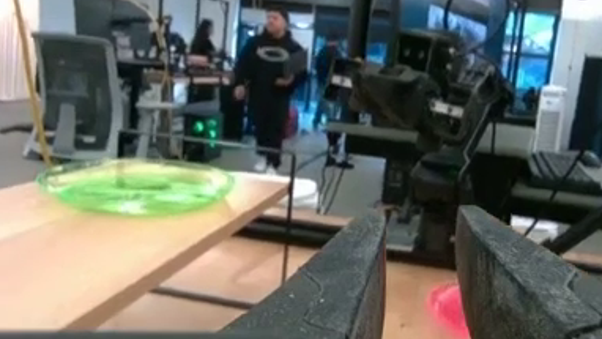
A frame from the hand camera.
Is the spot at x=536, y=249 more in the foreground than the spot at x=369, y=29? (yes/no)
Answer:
yes
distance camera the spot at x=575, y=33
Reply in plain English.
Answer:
432.9 cm from the camera.
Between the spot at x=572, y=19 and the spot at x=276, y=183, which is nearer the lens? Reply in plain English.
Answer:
the spot at x=276, y=183
